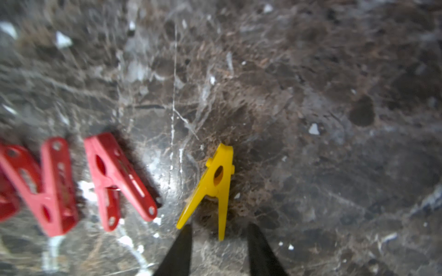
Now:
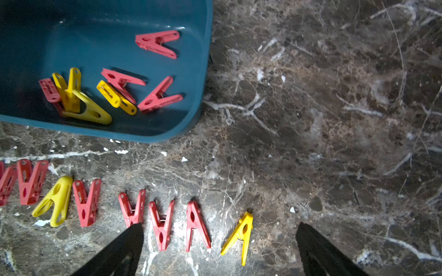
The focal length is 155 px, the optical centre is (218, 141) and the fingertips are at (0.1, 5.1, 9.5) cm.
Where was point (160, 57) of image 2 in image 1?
out of view
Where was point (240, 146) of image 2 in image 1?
out of view
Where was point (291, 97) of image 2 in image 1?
out of view
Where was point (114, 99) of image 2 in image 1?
out of view
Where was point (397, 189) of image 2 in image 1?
out of view
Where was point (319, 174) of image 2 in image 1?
[377, 45]
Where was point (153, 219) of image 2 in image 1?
[18, 182]
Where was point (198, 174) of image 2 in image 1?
[105, 74]
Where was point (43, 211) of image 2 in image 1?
out of view
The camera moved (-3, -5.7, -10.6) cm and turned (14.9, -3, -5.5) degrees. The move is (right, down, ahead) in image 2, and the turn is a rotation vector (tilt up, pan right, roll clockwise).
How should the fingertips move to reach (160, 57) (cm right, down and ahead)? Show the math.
Match in image 1: out of view, so can't triangulate
Estimated depth ≈ 21.1 cm
Right of the camera ≈ -8.0 cm
Down from the camera ≈ -10.8 cm
From the fingertips = (right, down, depth) - fingertips = (-8.0, -10.8, 21.1) - (0.1, 5.1, 9.5) = (-8.1, -15.9, 11.6) cm
Would the fingertips close on that exact spot? no
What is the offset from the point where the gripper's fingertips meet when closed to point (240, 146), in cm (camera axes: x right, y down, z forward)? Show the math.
Match in image 1: out of view, so can't triangulate
Estimated depth ≈ 20.3 cm
Right of the camera = (x - centre x) × depth / focal length = (240 - 218) × 20.3 / 155 = 2.9 cm
Down from the camera = (y - centre y) × depth / focal length = (146 - 141) × 20.3 / 155 = 0.7 cm
From the fingertips = (right, down, depth) - fingertips = (2.9, 0.7, 20.3) - (0.1, 5.1, 9.5) = (2.8, -4.4, 10.8) cm
Would the fingertips close on that exact spot? no
